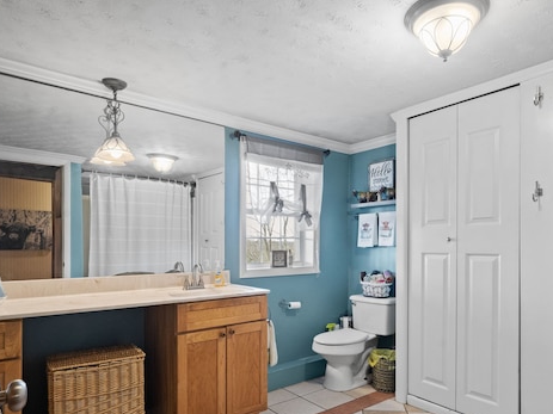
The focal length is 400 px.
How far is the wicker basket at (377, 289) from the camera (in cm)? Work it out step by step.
Endpoints: (361, 288), (393, 290)
Actual span: about 27.9 cm
Span in pixels = sqrt((393 - 361)^2 + (290 - 288)^2) = 32 px
Depth = focal length * actual span / span in pixels = 400 * 27.9 / 32 = 348.8 cm
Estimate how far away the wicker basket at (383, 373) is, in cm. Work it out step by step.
Endpoints: (382, 357), (383, 392)
Actual span: about 28.1 cm
Span in pixels = sqrt((383 - 382)^2 + (392 - 357)^2) = 35 px
Depth = focal length * actual span / span in pixels = 400 * 28.1 / 35 = 321.1 cm
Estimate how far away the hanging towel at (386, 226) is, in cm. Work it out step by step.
Endpoints: (386, 211), (386, 246)
Actual span: about 32.7 cm
Span in pixels = 246 - 211 = 35 px
Depth = focal length * actual span / span in pixels = 400 * 32.7 / 35 = 373.7 cm
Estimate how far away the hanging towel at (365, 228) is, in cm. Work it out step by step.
Endpoints: (367, 213), (366, 247)
Actual span: about 33.4 cm
Span in pixels = sqrt((367 - 366)^2 + (247 - 213)^2) = 34 px
Depth = focal length * actual span / span in pixels = 400 * 33.4 / 34 = 392.9 cm
